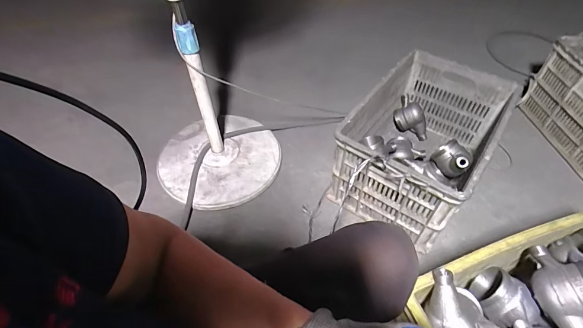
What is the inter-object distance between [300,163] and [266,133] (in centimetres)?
15.8

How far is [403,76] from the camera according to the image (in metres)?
0.993

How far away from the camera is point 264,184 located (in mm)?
979

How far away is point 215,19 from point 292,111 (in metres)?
0.414

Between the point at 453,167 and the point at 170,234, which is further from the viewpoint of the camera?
the point at 453,167

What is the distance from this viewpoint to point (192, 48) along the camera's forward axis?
743 mm

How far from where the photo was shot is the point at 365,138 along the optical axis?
3.033ft

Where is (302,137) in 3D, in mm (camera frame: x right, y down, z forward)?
(37, -89, 1114)

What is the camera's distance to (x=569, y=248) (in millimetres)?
581

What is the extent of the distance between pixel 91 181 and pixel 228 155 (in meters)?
0.770

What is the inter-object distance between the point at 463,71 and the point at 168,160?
0.911m

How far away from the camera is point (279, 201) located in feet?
3.106

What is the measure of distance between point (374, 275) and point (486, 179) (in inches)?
33.42

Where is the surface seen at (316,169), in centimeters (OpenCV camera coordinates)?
(7.6, 1.7, 102.4)

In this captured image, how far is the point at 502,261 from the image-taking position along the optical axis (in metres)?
0.623

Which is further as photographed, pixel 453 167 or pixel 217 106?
pixel 217 106

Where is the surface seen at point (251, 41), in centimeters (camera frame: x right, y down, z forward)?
(-17.6, -54.2, 145.6)

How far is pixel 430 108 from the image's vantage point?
1.076m

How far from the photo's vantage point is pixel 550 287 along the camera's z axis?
0.499 metres

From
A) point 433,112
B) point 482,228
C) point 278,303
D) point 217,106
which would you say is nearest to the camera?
point 278,303

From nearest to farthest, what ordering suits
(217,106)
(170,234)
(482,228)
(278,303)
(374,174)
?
1. (278,303)
2. (170,234)
3. (374,174)
4. (482,228)
5. (217,106)

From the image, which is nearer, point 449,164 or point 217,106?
point 449,164

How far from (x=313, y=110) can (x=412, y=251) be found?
0.807 m
